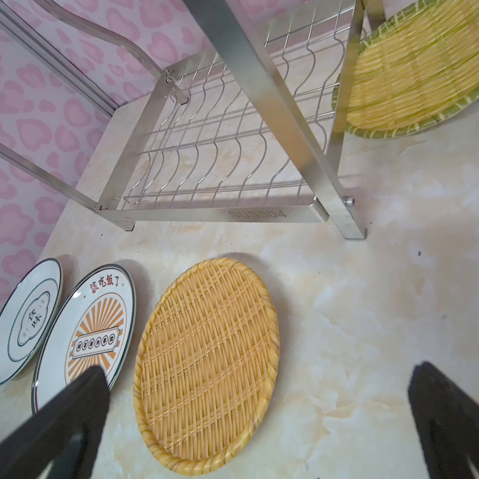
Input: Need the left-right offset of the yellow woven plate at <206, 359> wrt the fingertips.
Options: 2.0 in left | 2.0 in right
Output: 2.0 in left
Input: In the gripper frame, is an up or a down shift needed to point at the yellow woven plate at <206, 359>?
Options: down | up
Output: down
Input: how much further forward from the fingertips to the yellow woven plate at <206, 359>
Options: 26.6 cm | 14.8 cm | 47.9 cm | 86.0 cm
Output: 14.8 cm
